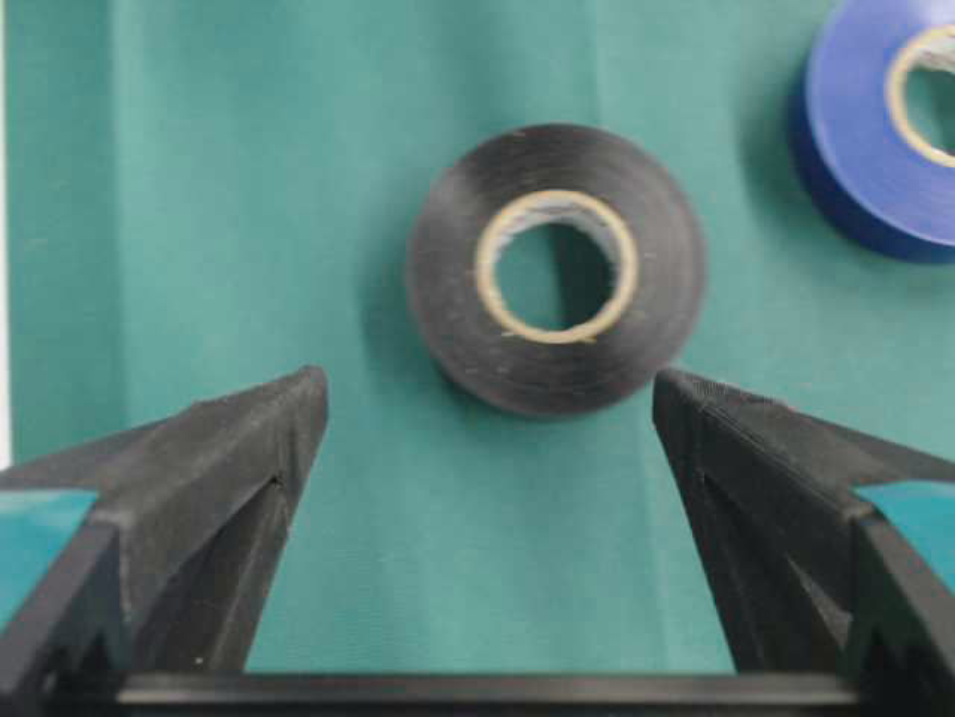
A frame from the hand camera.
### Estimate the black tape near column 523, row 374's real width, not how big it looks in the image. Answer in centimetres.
around 6.9 centimetres

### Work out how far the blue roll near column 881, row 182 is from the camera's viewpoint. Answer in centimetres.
around 22.2 centimetres

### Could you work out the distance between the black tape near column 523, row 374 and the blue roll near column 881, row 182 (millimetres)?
around 96 millimetres

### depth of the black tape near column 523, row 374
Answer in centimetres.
around 21.6 centimetres

